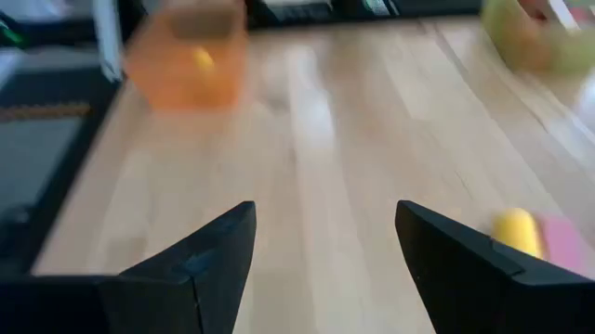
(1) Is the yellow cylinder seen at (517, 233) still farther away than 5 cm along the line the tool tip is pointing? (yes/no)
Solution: Yes.
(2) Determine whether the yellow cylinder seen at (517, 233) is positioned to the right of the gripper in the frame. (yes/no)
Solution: Yes.
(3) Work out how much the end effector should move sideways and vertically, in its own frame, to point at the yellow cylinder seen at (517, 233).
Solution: Right 16.0 cm, then down 7.4 cm.
